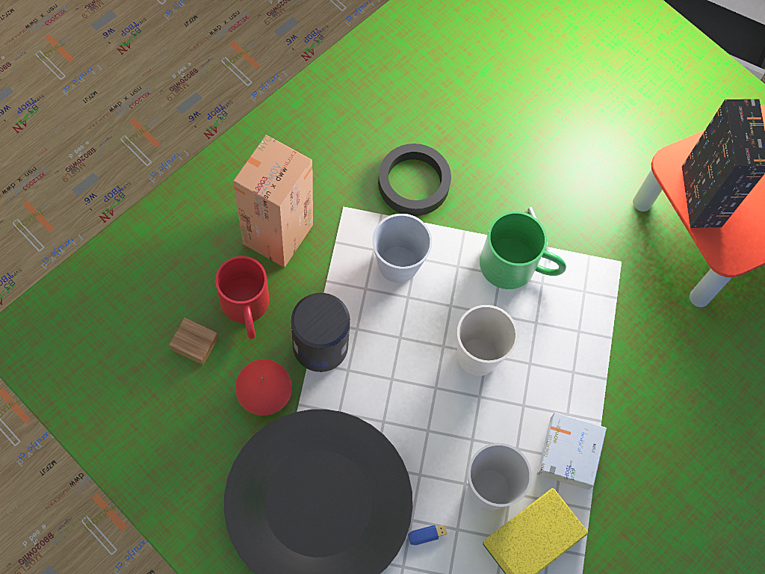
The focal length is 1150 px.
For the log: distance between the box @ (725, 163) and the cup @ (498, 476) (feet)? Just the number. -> 1.6
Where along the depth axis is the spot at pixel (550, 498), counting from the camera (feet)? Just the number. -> 4.7
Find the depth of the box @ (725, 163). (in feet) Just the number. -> 4.4
